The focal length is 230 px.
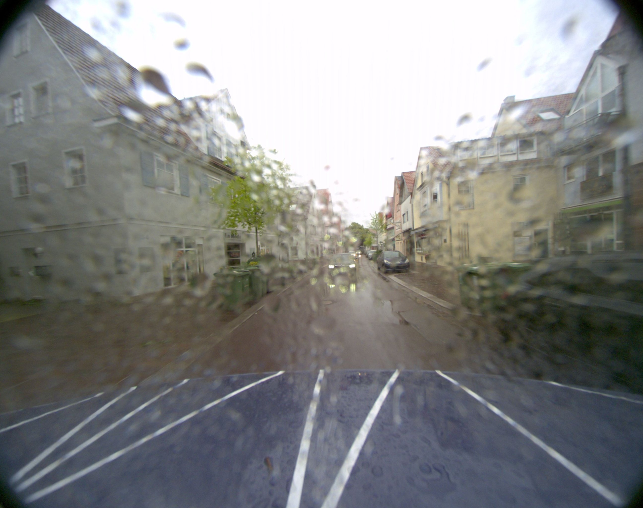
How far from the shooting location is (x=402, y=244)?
117 feet

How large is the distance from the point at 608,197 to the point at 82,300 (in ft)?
76.9

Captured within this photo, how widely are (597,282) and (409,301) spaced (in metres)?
5.61

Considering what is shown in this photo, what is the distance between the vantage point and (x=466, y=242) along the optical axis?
1504cm

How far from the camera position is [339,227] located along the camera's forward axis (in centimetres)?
6093

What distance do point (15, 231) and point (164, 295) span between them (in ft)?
21.7

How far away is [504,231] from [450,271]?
4.16 metres

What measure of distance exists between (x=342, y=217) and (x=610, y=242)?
53.3 metres

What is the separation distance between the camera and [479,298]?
16.5 ft

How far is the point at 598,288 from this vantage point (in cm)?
216

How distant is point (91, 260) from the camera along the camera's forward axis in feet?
27.0

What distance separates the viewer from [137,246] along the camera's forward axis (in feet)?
26.6

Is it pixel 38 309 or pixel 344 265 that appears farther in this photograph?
pixel 344 265

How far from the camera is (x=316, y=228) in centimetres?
3418

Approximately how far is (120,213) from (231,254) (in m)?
9.26

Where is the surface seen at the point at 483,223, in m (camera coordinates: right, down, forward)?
(10.51, -2.18, 14.81)

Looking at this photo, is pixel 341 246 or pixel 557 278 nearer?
pixel 557 278

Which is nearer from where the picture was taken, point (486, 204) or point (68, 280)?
point (68, 280)

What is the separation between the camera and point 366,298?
27.0 ft

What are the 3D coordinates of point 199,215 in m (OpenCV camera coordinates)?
(-5.93, -1.96, 10.82)

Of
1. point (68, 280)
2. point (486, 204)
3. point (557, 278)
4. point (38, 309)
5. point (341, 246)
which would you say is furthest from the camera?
point (341, 246)

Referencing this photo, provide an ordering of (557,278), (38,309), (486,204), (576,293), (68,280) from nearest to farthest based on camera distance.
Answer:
(576,293) < (557,278) < (38,309) < (68,280) < (486,204)

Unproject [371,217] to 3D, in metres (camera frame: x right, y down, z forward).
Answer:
(6.78, -5.36, 31.16)
